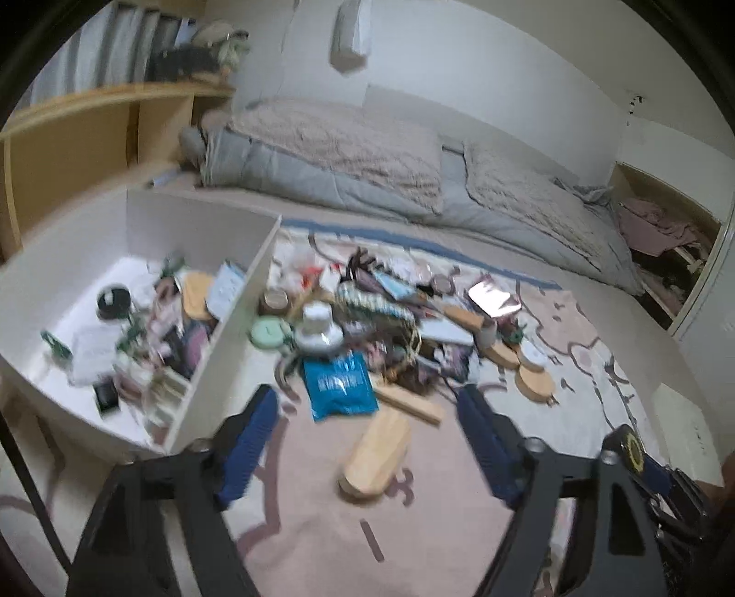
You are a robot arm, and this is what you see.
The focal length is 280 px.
Q: How far off is the blue snack packet seen at (x=338, y=386) from the oval wooden block seen at (x=537, y=386) (inches)? Format: JSON
A: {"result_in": 10.9}
Q: Judging by the image, how wide do you think the blue snack packet is (inches)? Format: JSON
A: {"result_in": 2.4}
Q: As seen in the photo, which lies farther from the camera: the oval wooden block seen at (x=537, y=386) or the blue snack packet? Format: JSON
A: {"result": "oval wooden block"}
